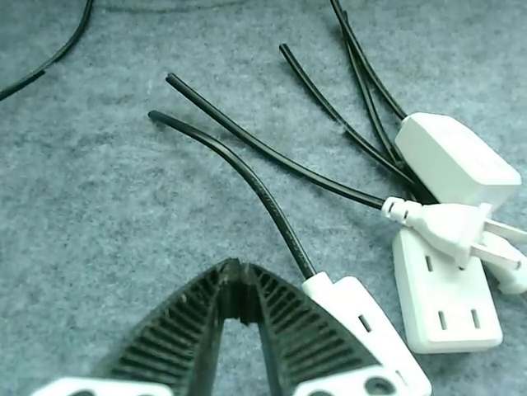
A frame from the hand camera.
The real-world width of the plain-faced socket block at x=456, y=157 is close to 3.4 cm.
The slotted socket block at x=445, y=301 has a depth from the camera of 14.4 cm.
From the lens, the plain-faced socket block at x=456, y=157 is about 15.5 cm away.
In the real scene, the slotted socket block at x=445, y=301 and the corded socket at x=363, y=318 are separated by 3.2 cm, point to point.
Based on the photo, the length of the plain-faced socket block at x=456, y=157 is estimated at 6.0 cm.
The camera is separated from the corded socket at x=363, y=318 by 14.4 cm.
